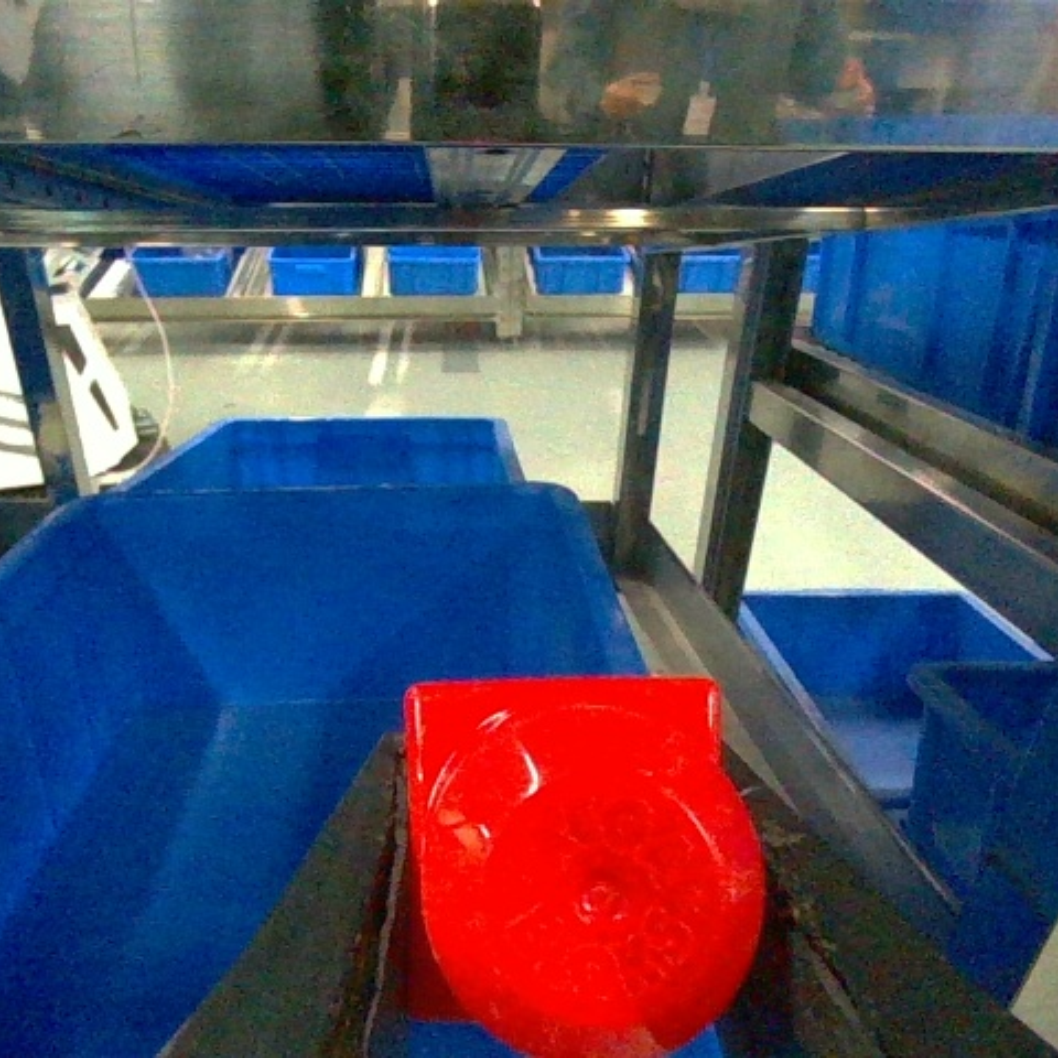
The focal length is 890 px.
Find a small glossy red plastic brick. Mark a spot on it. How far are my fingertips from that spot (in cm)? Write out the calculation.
Where the fingertips would meet: pixel (539, 752), depth ≈ 10.1 cm
Small glossy red plastic brick: pixel (571, 871), depth ≈ 7.0 cm
Forward = object depth - fingertip depth = 7.0 - 10.1 = -3.1 cm
Right of the fingertips ≈ 0.0 cm
Down from the fingertips ≈ 0.2 cm
Distance = √(forward² + right² + down²) = √((-3.1)² + 0.0² + 0.2²) = 3.1 cm
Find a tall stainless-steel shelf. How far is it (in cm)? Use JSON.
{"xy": [759, 408], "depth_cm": 93.5}
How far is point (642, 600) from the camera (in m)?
0.941
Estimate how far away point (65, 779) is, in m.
0.522
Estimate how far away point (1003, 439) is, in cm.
57.1
